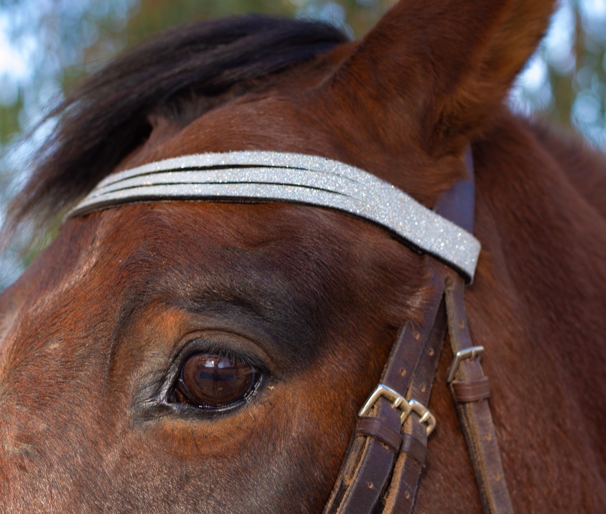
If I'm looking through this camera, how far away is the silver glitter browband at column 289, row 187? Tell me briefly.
I'd say 0.422 m.

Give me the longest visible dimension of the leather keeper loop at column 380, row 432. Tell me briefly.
0.023 m or so.

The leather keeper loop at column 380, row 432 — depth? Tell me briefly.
I'd say 0.394 m.

